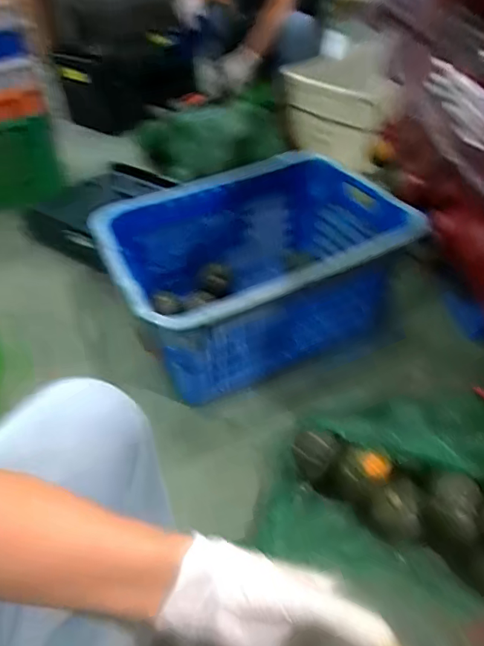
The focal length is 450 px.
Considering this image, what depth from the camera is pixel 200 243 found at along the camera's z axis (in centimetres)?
118.3

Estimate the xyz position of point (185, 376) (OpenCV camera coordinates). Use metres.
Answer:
(-0.112, 0.105, 0.895)

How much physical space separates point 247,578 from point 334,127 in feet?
5.104

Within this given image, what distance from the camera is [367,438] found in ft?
2.478

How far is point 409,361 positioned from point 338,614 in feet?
2.587

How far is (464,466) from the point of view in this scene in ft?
2.276

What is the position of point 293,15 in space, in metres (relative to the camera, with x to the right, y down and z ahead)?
(0.166, -0.984, 1.453)

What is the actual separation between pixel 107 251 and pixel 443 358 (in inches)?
29.25

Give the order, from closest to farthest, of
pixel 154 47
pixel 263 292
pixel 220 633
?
pixel 220 633
pixel 263 292
pixel 154 47

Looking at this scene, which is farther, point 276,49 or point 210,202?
point 276,49

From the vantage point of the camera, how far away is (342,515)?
0.779 metres

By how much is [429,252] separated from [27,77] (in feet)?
3.979

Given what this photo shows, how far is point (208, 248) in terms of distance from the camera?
3.946 ft

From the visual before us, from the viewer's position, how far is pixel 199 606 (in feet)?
1.028

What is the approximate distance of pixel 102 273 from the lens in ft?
4.348

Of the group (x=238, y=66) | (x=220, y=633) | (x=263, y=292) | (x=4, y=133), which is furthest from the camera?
(x=238, y=66)

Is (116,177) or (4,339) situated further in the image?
(116,177)

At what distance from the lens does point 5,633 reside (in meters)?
0.393

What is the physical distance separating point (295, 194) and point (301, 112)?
536mm

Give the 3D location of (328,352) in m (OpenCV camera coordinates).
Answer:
(0.202, 0.069, 1.061)

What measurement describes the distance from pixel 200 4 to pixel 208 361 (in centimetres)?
131.6

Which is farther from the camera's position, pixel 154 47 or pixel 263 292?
pixel 154 47

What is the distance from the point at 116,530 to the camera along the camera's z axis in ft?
1.069
